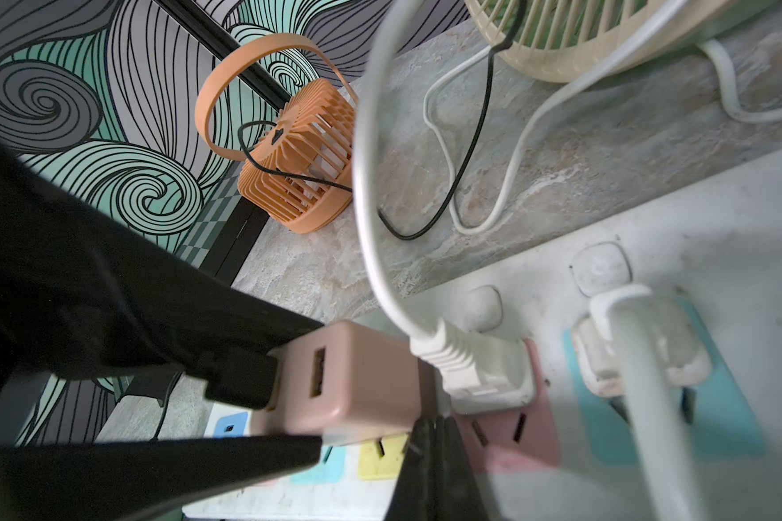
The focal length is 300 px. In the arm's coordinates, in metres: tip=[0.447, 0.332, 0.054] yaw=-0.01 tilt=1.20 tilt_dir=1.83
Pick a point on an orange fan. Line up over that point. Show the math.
Orange fan: pixel (296, 156)
Where the gripper would land: (453, 439)
Error right in the image ≈ -0.126 m
Error up in the image ≈ 0.212 m
Image right, in the arm's axes = (cos(yaw), sin(yaw)) = (cos(-0.01), sin(-0.01)) = (1.000, -0.010)
Image up, in the arm's axes = (-sin(yaw), cos(yaw)) = (0.010, 1.000)
Move = error right × image right + error up × image up = -0.126 × (1.000, -0.010) + 0.212 × (0.010, 1.000) = (-0.124, 0.213) m
Goal = tip + move = (0.447, 0.332) + (-0.124, 0.213) = (0.323, 0.545) m
Length of the move = √((-0.124)² + 0.213²) = 0.246 m
Already lined up (within 0.02 m)? 0.246 ≥ 0.02, so no
